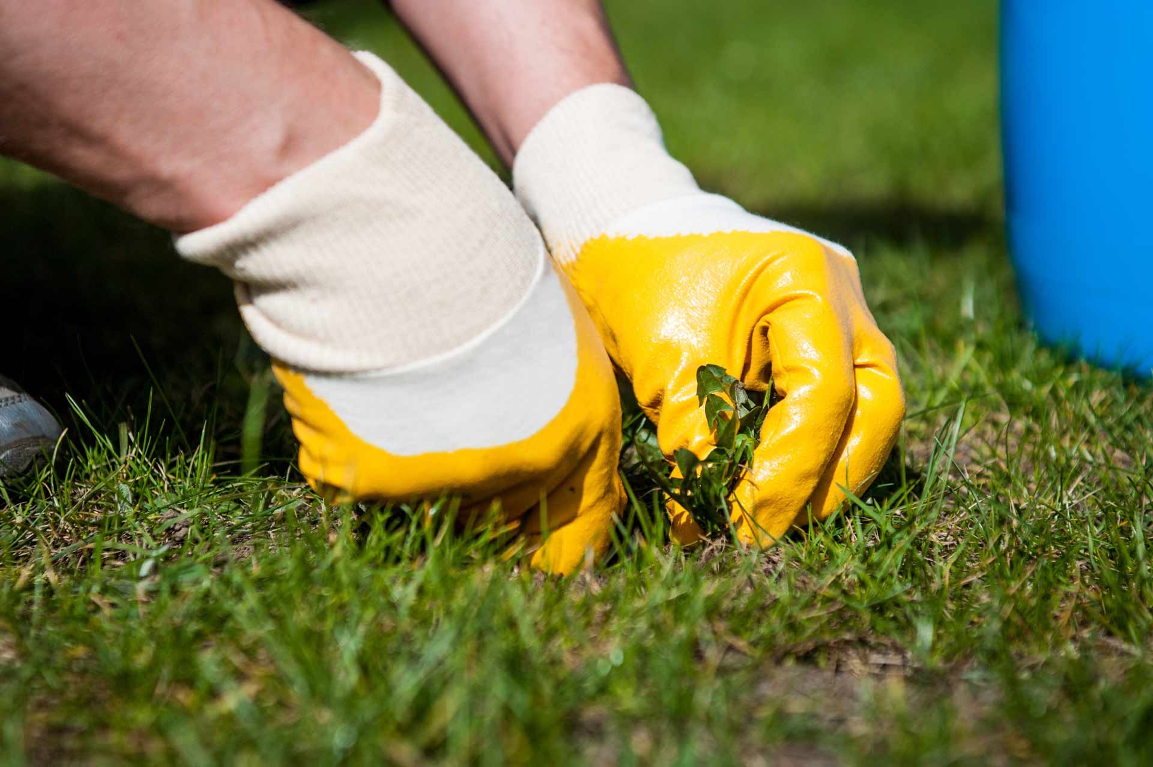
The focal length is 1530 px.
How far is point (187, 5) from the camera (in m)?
0.53
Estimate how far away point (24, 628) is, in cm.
54.5
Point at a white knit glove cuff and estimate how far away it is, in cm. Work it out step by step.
Location: (377, 246)
Endpoints: (239, 288), (519, 205)
Size in the image = √((519 - 239)² + (288 - 205)²) = 292 px
Real size ≈ 10.4 cm
Depth = focal length × real size / size in the image = 1530 × 10.4 / 292 = 54.5 cm
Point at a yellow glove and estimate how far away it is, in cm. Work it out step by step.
Location: (426, 334)
Endpoints: (296, 173), (601, 551)
Size in the image = √((601 - 296)² + (551 - 173)²) = 486 px
Real size ≈ 17.6 cm
Depth = focal length × real size / size in the image = 1530 × 17.6 / 486 = 55.4 cm
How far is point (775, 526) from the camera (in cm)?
61.1
